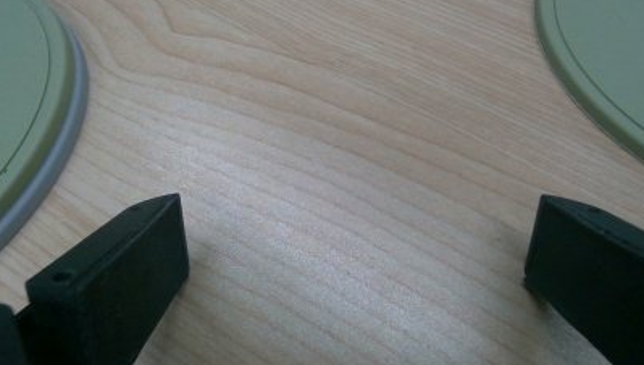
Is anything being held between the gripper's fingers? No, nothing is held.
Quick sanity check: the spot near 614,63 more than 0.079 metres out from the camera? Answer yes or no. Yes.
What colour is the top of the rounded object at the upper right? The top of the rounded object is a muted green.
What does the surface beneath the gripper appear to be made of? Wood or wood-effect laminate.
From this vantage point, how far off is the surface at 541,236? A rough figure will do. Roughly 0.08 metres.
